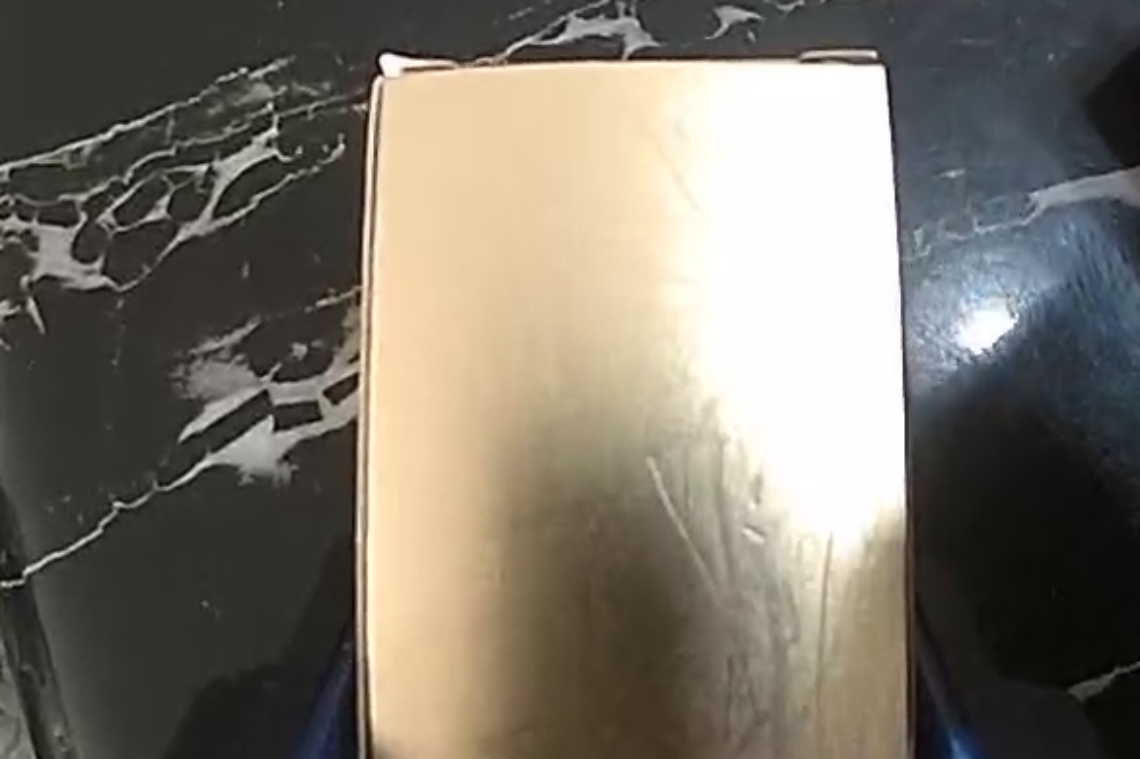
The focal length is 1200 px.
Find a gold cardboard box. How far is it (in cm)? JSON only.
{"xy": [637, 666], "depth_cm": 8.9}
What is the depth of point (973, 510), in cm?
12.8
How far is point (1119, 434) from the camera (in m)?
0.130
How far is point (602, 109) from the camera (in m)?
0.098
